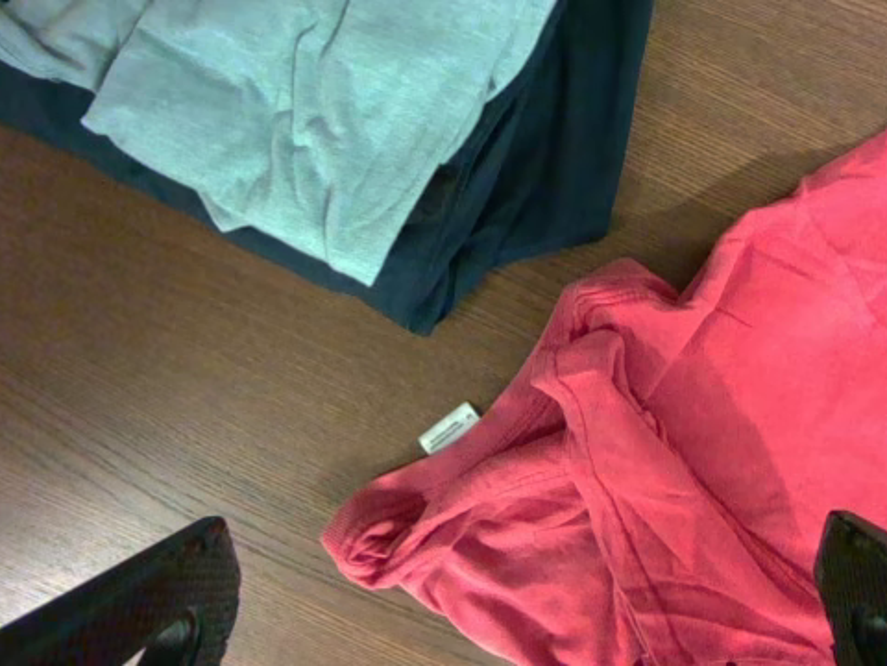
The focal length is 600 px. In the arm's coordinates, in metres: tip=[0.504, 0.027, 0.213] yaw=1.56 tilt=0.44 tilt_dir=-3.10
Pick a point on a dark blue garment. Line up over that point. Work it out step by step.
Dark blue garment: at (516, 202)
Going straight down, the gripper lands at: (541, 394)
Gap right in the picture ≈ -0.013 m
Gap up in the picture ≈ 0.092 m
Picture right, in the arm's axes = (cos(yaw), sin(yaw)) = (cos(1.56), sin(1.56)) = (0.011, 1.000)
Picture up, in the arm's axes = (-sin(yaw), cos(yaw)) = (-1.000, 0.011)
Move = gap right × picture right + gap up × picture up = -0.013 × (0.011, 1.000) + 0.092 × (-1.000, 0.011) = (-0.092, -0.012) m
New position = tip + move = (0.504, 0.027) + (-0.092, -0.012) = (0.412, 0.015) m
Length of the move = √((-0.092)² + (-0.012)²) = 0.093 m
Lined up before moving (within 0.02 m)? 0.093 ≥ 0.02, so no
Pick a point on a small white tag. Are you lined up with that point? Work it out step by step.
Small white tag: at (462, 417)
Going straight down, the gripper lands at: (541, 394)
Gap right in the picture ≈ -0.041 m
Gap up in the picture ≈ -0.014 m
Picture right, in the arm's axes = (cos(yaw), sin(yaw)) = (cos(1.56), sin(1.56)) = (0.011, 1.000)
Picture up, in the arm's axes = (-sin(yaw), cos(yaw)) = (-1.000, 0.011)
Move = gap right × picture right + gap up × picture up = -0.041 × (0.011, 1.000) + (-0.014) × (-1.000, 0.011) = (0.014, -0.041) m
New position = tip + move = (0.504, 0.027) + (0.014, -0.041) = (0.518, -0.014) m
Length of the move = √(0.014² + (-0.041)²) = 0.043 m
Lined up (within 0.02 m)? 0.043 ≥ 0.02, so no
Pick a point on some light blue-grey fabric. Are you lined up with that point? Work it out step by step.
Light blue-grey fabric: at (298, 104)
Going straight down, the gripper lands at: (541, 394)
Gap right in the picture ≈ -0.097 m
Gap up in the picture ≈ 0.121 m
Picture right, in the arm's axes = (cos(yaw), sin(yaw)) = (cos(1.56), sin(1.56)) = (0.011, 1.000)
Picture up, in the arm's axes = (-sin(yaw), cos(yaw)) = (-1.000, 0.011)
Move = gap right × picture right + gap up × picture up = -0.097 × (0.011, 1.000) + 0.121 × (-1.000, 0.011) = (-0.122, -0.096) m
New position = tip + move = (0.504, 0.027) + (-0.122, -0.096) = (0.382, -0.069) m
Length of the move = √((-0.122)² + (-0.096)²) = 0.155 m
Lined up (within 0.02 m)? 0.155 ≥ 0.02, so no
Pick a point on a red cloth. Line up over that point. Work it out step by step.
Red cloth: at (873, 372)
Going straight down, the gripper lands at: (541, 394)
Gap right in the picture ≈ 0.168 m
Gap up in the picture ≈ 0.013 m
Picture right, in the arm's axes = (cos(yaw), sin(yaw)) = (cos(1.56), sin(1.56)) = (0.011, 1.000)
Picture up, in the arm's axes = (-sin(yaw), cos(yaw)) = (-1.000, 0.011)
Move = gap right × picture right + gap up × picture up = 0.168 × (0.011, 1.000) + 0.013 × (-1.000, 0.011) = (-0.011, 0.168) m
New position = tip + move = (0.504, 0.027) + (-0.011, 0.168) = (0.493, 0.195) m
Length of the move = √((-0.011)² + 0.168²) = 0.168 m
Lined up before moving (within 0.02 m)? 0.168 ≥ 0.02, so no
